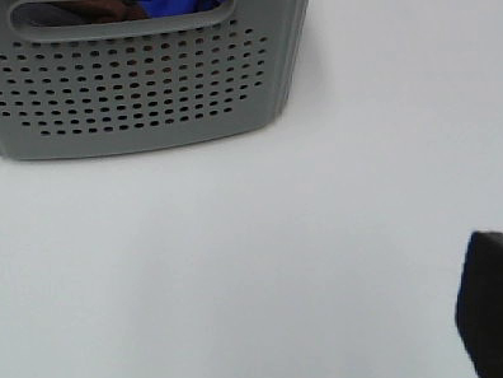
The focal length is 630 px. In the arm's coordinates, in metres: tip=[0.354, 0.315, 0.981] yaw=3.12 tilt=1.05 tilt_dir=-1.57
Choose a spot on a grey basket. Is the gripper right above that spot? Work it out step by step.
Grey basket: at (139, 92)
Spot straight below the gripper: below the picture
Error right in the picture: about -0.045 m
Error up in the picture: about 0.206 m
Picture right, in the arm's axes = (cos(yaw), sin(yaw)) = (cos(3.12), sin(3.12)) = (-1.000, 0.022)
Picture up, in the arm's axes = (-sin(yaw), cos(yaw)) = (-0.022, -1.000)
Move = error right * picture right + error up * picture up = -0.045 * (-1.000, 0.022) + 0.206 * (-0.022, -1.000) = (0.040, -0.207) m
Target = tip + move = (0.354, 0.315) + (0.040, -0.207) = (0.394, 0.108) m
Distance to move = sqrt(0.040^2 + (-0.207)^2) = 0.211 m
Lined up (within 0.02 m)? 0.211 >= 0.02, so no
